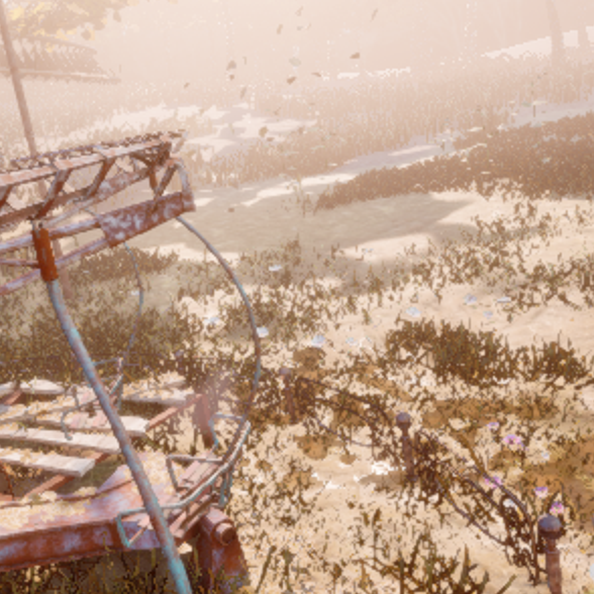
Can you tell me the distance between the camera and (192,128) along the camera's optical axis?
41638 millimetres

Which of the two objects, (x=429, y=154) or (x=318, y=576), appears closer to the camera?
(x=318, y=576)

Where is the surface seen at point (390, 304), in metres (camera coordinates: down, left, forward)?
(0.08, -1.60, 12.13)

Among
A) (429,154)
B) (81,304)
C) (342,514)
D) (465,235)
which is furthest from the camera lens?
(429,154)

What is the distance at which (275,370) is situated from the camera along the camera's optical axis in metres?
10.4

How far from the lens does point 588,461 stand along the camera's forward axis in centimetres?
724

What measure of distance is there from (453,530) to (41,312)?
10.2 meters

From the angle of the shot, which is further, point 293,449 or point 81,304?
point 81,304

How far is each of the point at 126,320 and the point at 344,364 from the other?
4641mm

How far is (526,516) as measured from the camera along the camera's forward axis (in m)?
5.50

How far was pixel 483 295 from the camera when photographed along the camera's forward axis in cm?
1192

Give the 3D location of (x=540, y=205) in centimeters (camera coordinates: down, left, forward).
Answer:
(-224, -558, 1618)

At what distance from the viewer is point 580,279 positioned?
1100cm

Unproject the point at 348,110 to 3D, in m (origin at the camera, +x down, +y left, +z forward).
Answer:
(-12.54, -3.17, 43.17)

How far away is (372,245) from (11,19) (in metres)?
22.5

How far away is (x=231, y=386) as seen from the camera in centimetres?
1003

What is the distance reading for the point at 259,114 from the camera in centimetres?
4591

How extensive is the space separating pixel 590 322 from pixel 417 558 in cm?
587

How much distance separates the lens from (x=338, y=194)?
20.1 meters

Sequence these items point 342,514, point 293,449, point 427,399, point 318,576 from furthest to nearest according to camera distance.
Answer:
point 427,399 > point 293,449 > point 342,514 > point 318,576

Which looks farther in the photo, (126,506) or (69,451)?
(69,451)

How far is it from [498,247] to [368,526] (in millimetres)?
8872

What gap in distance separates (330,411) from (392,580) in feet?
10.7
